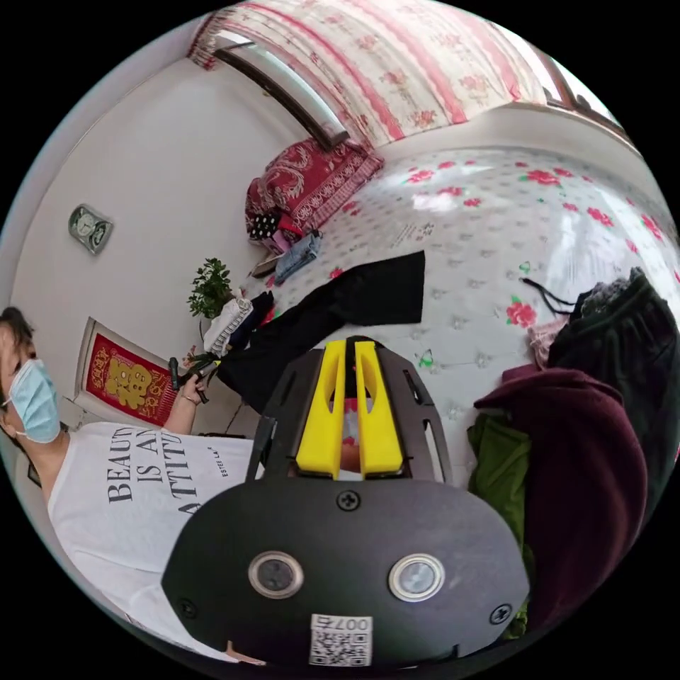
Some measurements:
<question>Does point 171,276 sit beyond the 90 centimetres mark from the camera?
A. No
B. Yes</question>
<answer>B</answer>
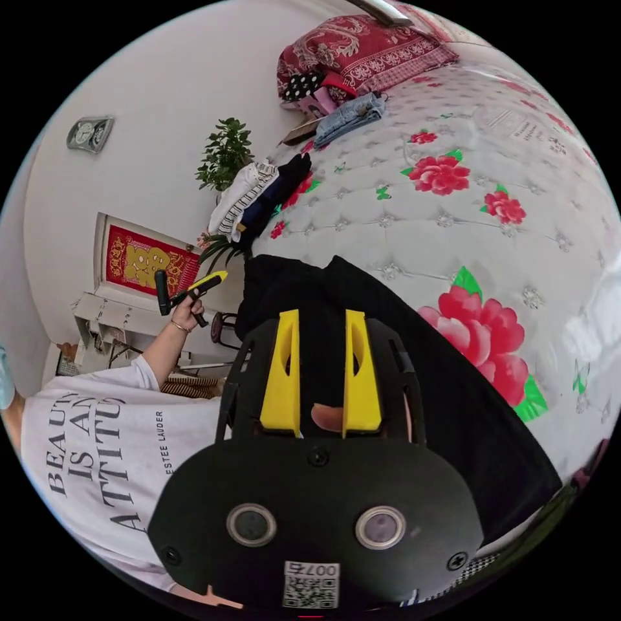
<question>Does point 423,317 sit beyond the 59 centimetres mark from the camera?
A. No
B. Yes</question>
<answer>A</answer>
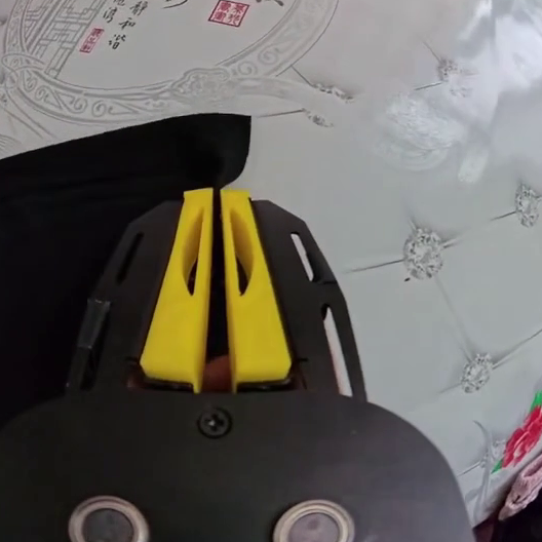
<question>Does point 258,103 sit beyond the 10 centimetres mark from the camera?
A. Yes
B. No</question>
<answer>A</answer>
